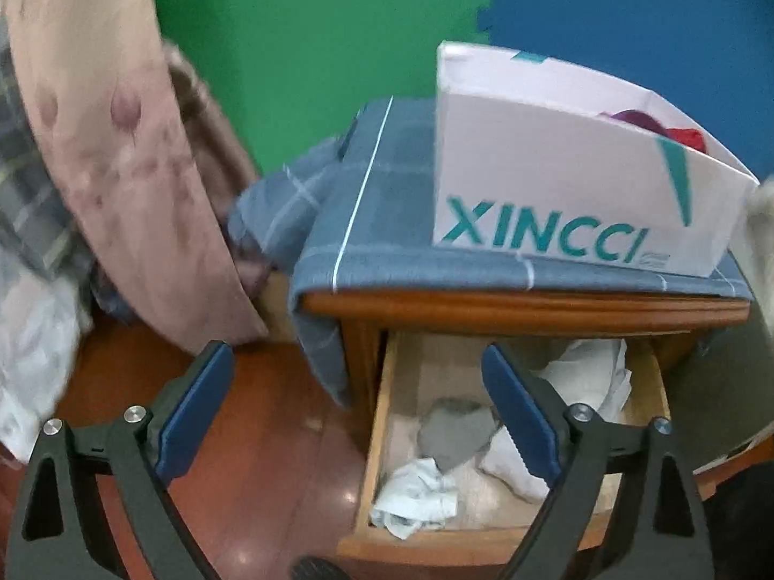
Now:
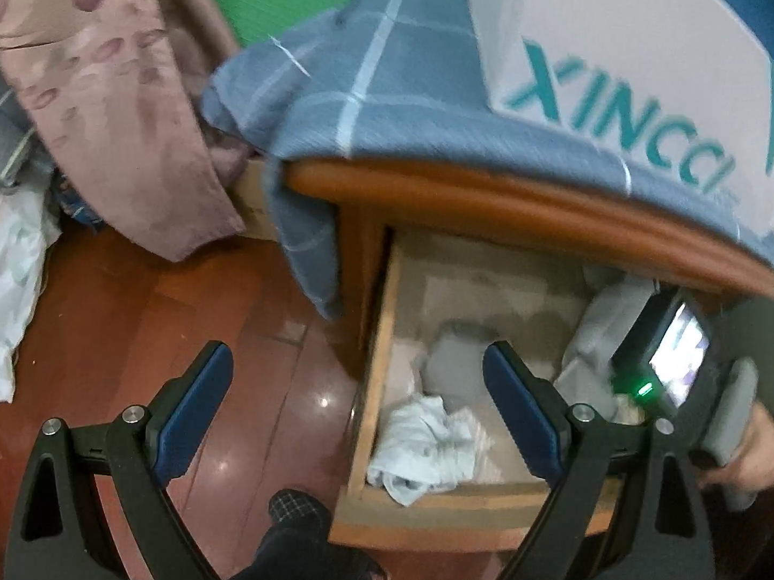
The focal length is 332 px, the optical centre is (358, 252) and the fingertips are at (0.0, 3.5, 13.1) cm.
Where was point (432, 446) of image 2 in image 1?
[423, 492]
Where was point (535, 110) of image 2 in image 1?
[465, 239]
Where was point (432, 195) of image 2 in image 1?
[395, 309]
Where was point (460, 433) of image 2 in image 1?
[447, 483]
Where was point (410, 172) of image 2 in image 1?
[377, 296]
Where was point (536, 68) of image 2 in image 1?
[459, 214]
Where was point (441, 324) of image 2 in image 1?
[432, 402]
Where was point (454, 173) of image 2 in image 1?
[405, 294]
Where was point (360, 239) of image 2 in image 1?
[360, 341]
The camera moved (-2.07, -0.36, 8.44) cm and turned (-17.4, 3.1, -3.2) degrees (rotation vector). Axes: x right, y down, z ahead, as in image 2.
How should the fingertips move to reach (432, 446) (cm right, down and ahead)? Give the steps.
In image 1: (423, 492)
Lens distortion: too large to triangulate
Estimated depth ≈ 20.7 cm
Right of the camera ≈ 5.3 cm
Down from the camera ≈ 14.1 cm
Offset = (right, down, depth) - fingertips = (5.3, 14.1, 20.7) - (0.0, 3.5, 13.1) = (5.3, 10.6, 7.6) cm
Between the fingers? no
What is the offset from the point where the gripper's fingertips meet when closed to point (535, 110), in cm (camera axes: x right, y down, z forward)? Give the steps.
In image 1: (465, 239)
Lens distortion: too large to triangulate
Estimated depth ≈ 13.3 cm
Right of the camera ≈ 8.5 cm
Down from the camera ≈ -6.9 cm
Offset = (right, down, depth) - fingertips = (8.5, -6.9, 13.3) - (0.0, 3.5, 13.1) = (8.5, -10.4, 0.2) cm
Between the fingers? no
